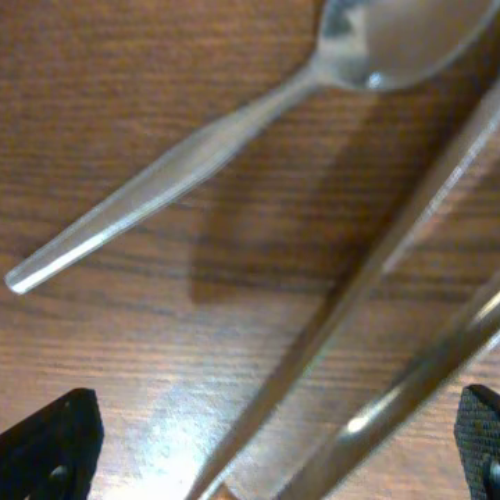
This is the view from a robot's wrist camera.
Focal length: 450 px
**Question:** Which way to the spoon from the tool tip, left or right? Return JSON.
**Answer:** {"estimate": "right"}

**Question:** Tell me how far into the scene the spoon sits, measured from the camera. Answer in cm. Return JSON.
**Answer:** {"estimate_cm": 9.5}

